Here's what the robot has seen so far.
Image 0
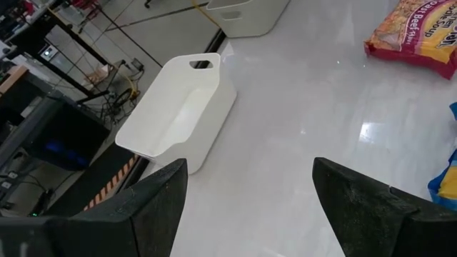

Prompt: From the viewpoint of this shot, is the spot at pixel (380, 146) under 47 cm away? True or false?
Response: True.

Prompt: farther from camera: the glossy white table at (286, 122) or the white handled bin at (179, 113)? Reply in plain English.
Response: The white handled bin.

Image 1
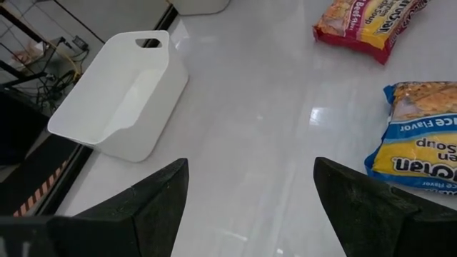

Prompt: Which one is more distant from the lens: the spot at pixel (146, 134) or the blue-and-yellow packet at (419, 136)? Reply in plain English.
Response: The spot at pixel (146, 134) sits farther back.

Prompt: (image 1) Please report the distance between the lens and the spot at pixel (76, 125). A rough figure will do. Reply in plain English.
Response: Close to 35 cm.

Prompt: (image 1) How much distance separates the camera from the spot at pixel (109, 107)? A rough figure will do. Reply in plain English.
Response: Approximately 40 cm.

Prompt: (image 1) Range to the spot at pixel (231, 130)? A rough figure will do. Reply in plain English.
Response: Somewhere near 32 cm.

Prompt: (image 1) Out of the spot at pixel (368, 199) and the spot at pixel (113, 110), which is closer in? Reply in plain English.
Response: That's the spot at pixel (368, 199).

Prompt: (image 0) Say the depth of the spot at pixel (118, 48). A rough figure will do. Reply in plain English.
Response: Looks like 347 cm.

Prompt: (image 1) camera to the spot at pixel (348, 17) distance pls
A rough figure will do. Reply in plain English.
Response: The camera is 30 cm from the spot at pixel (348, 17).

